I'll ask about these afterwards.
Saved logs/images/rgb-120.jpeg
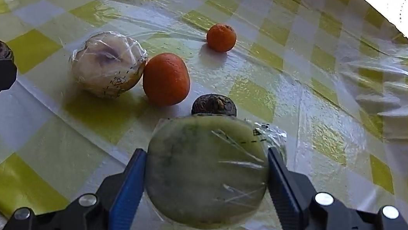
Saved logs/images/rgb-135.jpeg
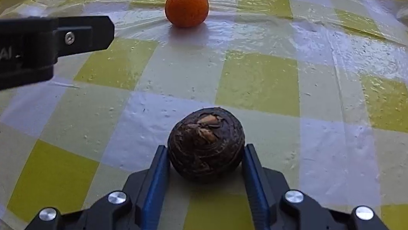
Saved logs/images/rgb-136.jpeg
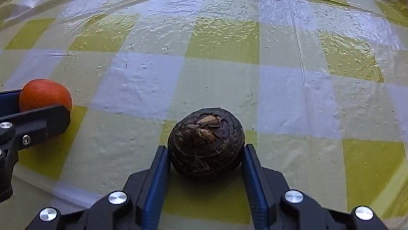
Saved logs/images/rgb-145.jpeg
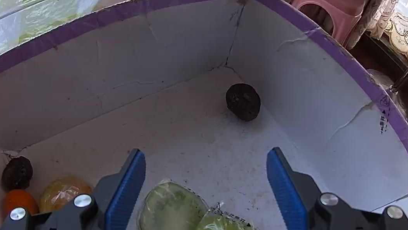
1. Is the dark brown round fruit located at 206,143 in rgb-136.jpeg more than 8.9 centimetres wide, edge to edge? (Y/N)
N.
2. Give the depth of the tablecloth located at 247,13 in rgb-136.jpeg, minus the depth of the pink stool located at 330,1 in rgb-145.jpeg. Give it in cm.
-58.4 centimetres.
